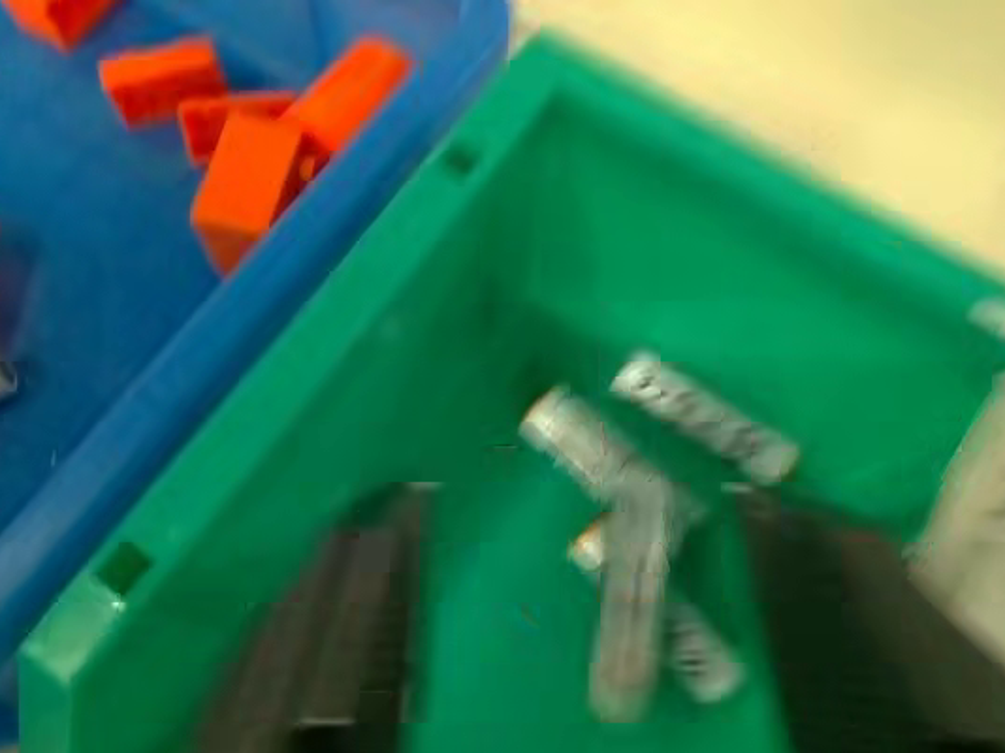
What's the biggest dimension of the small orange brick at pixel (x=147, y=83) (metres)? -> 0.034 m.
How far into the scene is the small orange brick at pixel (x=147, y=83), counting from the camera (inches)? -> 8.8 in.
